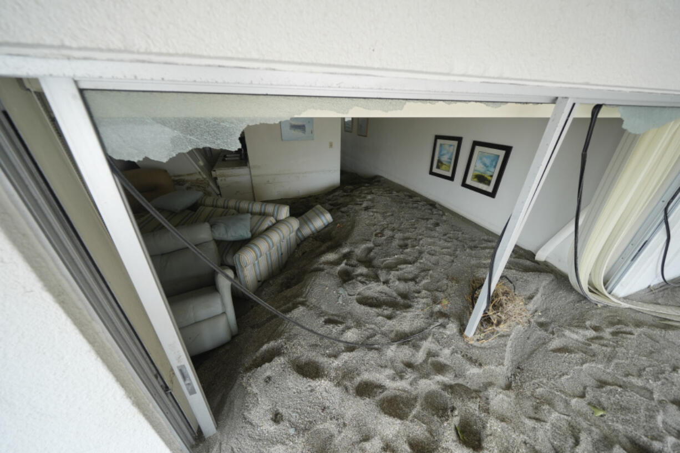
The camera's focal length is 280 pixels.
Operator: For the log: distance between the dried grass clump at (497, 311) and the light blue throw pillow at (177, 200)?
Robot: around 2.42 m
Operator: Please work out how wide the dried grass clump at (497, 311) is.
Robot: around 0.35 m
